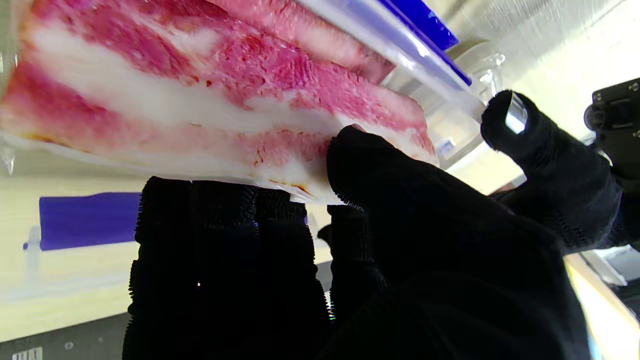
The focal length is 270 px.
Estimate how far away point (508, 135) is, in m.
0.115
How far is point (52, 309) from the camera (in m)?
0.272
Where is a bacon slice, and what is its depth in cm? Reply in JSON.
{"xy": [156, 89], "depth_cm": 7.9}
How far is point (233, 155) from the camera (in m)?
0.089
